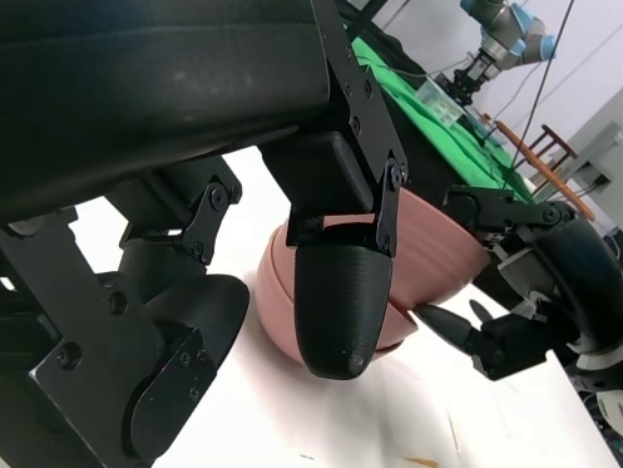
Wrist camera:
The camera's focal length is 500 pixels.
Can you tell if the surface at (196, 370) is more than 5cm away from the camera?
Yes.
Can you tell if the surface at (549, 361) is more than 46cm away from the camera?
Yes.
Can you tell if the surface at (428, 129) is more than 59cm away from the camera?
Yes.
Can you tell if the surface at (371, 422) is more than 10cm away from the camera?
Yes.
